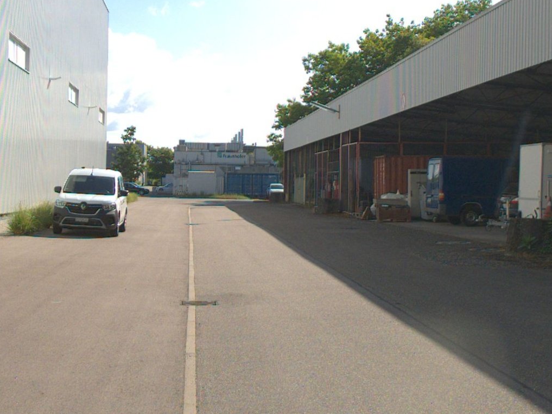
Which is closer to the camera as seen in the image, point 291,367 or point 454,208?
point 291,367

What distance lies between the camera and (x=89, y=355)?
782 cm

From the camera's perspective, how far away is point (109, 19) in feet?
226

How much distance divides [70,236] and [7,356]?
15885 mm

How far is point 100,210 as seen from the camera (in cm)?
2340

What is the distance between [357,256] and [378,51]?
6063cm

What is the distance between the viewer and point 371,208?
1454 inches

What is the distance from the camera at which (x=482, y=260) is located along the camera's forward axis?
680 inches

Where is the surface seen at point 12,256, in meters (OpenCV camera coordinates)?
(-5.13, 0.93, 16.77)

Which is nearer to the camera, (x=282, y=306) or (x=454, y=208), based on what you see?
(x=282, y=306)

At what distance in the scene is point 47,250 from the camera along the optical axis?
18.5 meters

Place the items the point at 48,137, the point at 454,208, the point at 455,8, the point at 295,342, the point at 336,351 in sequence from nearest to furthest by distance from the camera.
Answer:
the point at 336,351 < the point at 295,342 < the point at 454,208 < the point at 48,137 < the point at 455,8

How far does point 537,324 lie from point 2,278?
785 centimetres

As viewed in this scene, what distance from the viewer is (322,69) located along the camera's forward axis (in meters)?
77.7

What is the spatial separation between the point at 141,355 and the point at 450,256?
444 inches

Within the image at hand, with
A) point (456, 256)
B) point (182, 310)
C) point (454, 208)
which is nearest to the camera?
point (182, 310)

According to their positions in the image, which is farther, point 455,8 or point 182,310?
point 455,8

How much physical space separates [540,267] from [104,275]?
25.0 feet

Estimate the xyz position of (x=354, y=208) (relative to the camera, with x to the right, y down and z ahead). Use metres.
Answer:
(3.80, 0.06, 43.47)

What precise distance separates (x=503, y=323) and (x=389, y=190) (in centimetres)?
2851

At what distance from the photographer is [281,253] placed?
1950 centimetres

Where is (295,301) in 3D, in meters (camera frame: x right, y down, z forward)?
(0.25, 1.20, 11.85)

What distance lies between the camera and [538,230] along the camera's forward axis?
17.6 metres
